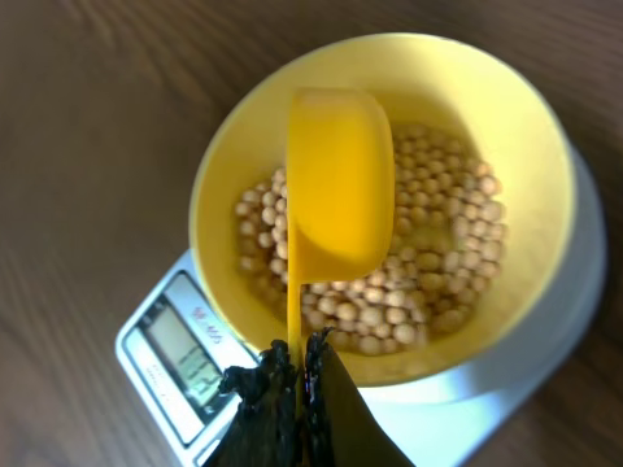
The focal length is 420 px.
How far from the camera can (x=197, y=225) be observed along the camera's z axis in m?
0.151

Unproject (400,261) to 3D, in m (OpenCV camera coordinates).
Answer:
(0.033, 0.011, 0.162)

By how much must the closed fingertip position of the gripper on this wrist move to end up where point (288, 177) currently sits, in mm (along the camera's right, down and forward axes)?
(-1, -50, 20)

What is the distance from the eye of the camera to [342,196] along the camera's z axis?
11.6 cm

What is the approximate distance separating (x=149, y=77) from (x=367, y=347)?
0.259 meters

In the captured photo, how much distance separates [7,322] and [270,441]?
288 millimetres

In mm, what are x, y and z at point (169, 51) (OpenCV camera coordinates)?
(-106, -136, 306)

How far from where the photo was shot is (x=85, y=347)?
0.246 metres

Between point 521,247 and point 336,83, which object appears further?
point 336,83

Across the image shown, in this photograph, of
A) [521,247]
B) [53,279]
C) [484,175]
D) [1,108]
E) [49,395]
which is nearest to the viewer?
[521,247]

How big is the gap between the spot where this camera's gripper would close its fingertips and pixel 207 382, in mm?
119

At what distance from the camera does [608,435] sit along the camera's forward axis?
16.6 cm

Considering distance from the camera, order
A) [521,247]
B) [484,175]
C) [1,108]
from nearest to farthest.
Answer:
1. [521,247]
2. [484,175]
3. [1,108]

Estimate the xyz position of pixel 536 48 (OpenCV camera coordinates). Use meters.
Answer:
(0.117, -0.097, 0.225)

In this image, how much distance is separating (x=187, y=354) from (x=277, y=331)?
8.0 centimetres

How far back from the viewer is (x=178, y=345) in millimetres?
209

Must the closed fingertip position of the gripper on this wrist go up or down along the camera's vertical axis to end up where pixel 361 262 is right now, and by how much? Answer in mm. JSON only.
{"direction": "up", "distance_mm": 26}

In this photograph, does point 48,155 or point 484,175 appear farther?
point 48,155

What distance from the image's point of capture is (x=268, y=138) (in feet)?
0.563

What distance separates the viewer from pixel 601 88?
0.208 m

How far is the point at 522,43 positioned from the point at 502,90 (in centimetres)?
11.7

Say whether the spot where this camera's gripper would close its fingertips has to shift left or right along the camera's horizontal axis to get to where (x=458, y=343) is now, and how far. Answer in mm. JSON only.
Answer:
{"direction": "right", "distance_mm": 50}

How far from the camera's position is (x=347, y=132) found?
118mm

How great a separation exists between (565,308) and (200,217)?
13.2 cm

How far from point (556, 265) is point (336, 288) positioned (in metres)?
0.075

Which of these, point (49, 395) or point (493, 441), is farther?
point (49, 395)

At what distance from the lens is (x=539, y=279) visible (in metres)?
0.113
